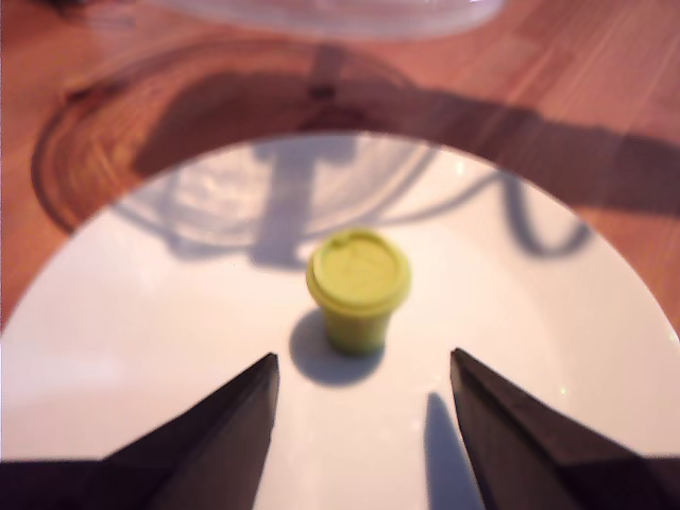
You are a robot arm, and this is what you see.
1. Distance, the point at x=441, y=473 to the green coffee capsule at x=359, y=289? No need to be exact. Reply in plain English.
They're about 0.06 meters apart.
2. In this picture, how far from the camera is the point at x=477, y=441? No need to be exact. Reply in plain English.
0.11 meters.
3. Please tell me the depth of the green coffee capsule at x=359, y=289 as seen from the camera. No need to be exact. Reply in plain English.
About 0.13 meters from the camera.
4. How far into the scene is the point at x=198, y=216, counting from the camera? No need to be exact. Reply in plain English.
0.19 meters, roughly.
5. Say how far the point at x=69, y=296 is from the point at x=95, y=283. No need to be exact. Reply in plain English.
About 0.01 meters.
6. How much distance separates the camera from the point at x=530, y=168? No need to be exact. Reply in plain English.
It's about 0.23 meters away.
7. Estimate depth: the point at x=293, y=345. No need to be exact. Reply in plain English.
0.16 meters, roughly.
